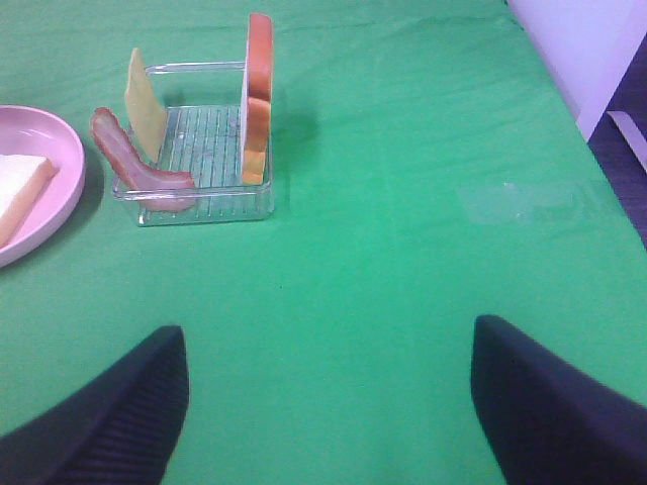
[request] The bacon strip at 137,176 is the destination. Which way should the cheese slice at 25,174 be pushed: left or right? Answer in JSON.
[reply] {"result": "right"}
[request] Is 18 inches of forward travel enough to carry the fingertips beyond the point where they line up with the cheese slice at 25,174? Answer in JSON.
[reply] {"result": true}
